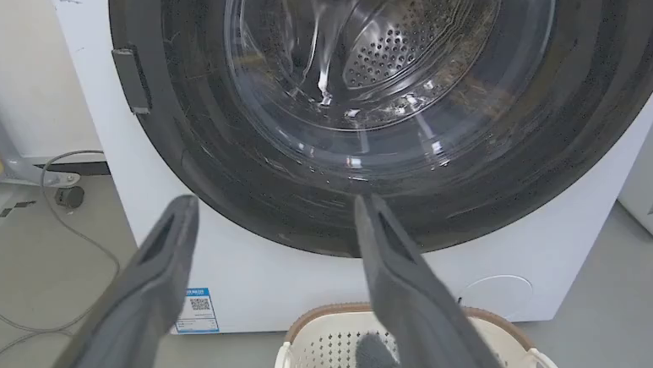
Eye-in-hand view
<question>For this image, determine the depth of the washing machine door near (403, 141). Roughly is fine. Tell me briefly.</question>
<answer>0.49 m or so.</answer>
<question>From the camera, how far is pixel (642, 118)? Roughly is fine. Answer in a sentence.</question>
<answer>That's 0.47 m.</answer>
<question>Pixel (95, 93) or pixel (10, 24): which one is farther away from the camera? Answer in a sentence.</question>
<answer>That's pixel (10, 24).</answer>
<question>What is the distance between the washing machine door near (403, 141) and pixel (45, 32), measured point to point? Roughly is fine. Answer in a sentence.</question>
<answer>My estimate is 0.84 m.</answer>
<question>Would pixel (45, 32) be farther from the viewpoint than pixel (296, 18)?</question>
<answer>yep</answer>
<question>Distance of pixel (7, 295) from the lens? Roughly is fine. Answer in a sentence.</question>
<answer>That's 0.75 m.</answer>
